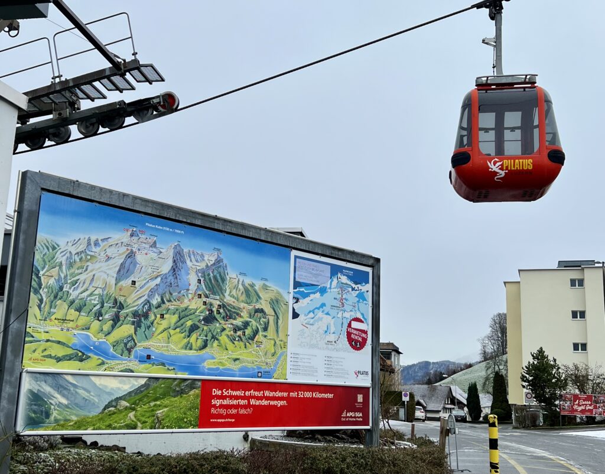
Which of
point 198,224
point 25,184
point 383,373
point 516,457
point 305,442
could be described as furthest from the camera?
point 383,373

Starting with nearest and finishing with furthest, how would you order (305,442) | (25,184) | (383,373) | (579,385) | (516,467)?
1. (25,184)
2. (305,442)
3. (516,467)
4. (383,373)
5. (579,385)

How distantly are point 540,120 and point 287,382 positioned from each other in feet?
23.1

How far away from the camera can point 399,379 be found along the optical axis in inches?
1593

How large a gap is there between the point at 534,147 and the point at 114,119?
1196cm

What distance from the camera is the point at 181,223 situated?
916 centimetres

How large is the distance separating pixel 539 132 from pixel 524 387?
47.5m

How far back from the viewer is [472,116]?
13.3 metres

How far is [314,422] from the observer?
1047 cm

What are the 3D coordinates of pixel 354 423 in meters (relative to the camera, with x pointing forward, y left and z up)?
(11.07, -0.85, -3.02)

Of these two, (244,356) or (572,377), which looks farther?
(572,377)

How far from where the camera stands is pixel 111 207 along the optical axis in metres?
8.38

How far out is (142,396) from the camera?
8469 mm

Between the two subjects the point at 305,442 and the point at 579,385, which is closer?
the point at 305,442

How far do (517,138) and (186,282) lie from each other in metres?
7.24

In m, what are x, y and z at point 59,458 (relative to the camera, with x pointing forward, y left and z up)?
(7.63, 2.71, -2.47)

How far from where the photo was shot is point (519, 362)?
6425 centimetres

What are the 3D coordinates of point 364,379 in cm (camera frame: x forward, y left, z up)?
(1133, -102, -236)

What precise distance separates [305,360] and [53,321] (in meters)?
4.18

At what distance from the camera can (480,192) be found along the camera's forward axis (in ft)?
42.8

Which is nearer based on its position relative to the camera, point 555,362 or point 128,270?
point 128,270

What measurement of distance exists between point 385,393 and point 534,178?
1368cm

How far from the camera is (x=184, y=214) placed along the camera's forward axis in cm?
919
